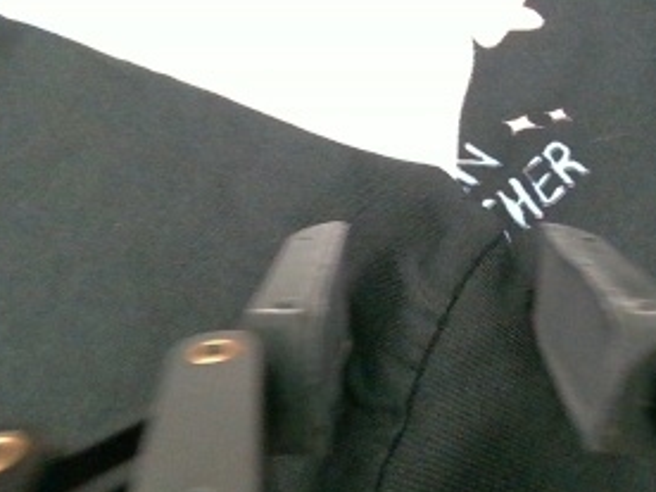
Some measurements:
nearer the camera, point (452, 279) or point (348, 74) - Point (452, 279).
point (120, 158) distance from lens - 117 mm.
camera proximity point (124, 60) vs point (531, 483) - Point (531, 483).
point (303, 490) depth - 86 mm.
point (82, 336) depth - 101 mm.
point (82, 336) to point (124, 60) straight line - 70 mm.
